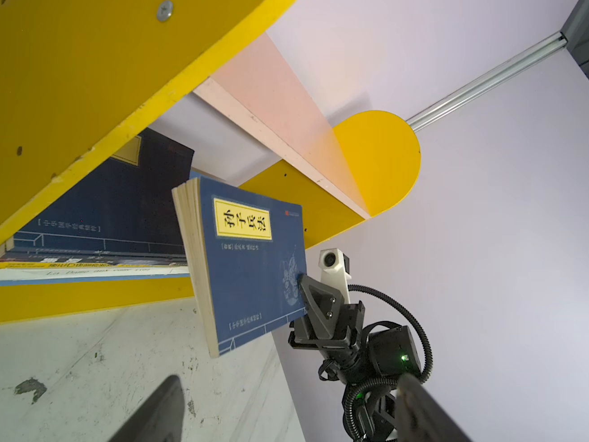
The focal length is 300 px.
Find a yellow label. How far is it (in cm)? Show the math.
Location: (240, 220)
Edges: (241, 237), (243, 205)
Apparent span = sqrt((243 - 241)^2 + (237 - 205)^2) = 32 px
Physical span: about 3.0 cm
Distance from the camera = focal length * physical span / apparent span = 300 * 3.0 / 32 = 28.1 cm
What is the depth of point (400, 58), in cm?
58.0
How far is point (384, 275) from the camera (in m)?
0.83
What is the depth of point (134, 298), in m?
0.53
